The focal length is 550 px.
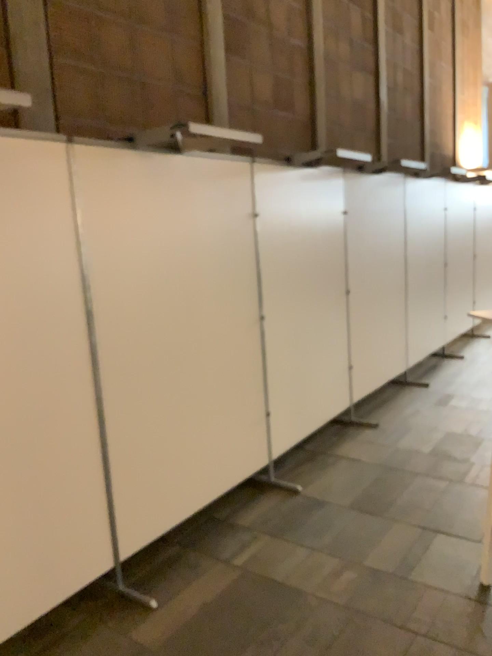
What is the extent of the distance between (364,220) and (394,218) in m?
0.57

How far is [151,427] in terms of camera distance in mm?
2602

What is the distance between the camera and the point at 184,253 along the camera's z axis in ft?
8.95

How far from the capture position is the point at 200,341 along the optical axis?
286 centimetres

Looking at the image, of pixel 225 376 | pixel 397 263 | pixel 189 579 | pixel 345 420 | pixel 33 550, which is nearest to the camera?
pixel 33 550

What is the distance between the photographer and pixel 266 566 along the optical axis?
2.57m

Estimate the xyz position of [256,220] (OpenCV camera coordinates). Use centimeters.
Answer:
(7, -59, 322)

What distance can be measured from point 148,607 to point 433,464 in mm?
2026

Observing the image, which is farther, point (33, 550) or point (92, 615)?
point (92, 615)

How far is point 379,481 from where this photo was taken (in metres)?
3.34

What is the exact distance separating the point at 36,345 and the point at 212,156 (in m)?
1.38

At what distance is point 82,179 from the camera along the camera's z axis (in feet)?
7.27

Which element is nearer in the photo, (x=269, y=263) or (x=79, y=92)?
(x=79, y=92)

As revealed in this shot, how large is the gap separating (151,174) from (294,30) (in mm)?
2163

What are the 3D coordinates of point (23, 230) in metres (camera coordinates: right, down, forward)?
(-0.81, -0.33, 2.01)

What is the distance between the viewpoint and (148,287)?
2.55 metres

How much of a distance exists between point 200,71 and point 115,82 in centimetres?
68

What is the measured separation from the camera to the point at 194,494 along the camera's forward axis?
9.46ft

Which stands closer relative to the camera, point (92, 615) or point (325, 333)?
point (92, 615)

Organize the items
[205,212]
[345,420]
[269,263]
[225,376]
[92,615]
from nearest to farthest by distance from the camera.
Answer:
1. [92,615]
2. [205,212]
3. [225,376]
4. [269,263]
5. [345,420]

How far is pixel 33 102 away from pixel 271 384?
2.01m

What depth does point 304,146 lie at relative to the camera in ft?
13.6

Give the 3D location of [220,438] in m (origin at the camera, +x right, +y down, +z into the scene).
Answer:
(-0.14, 0.65, 3.05)
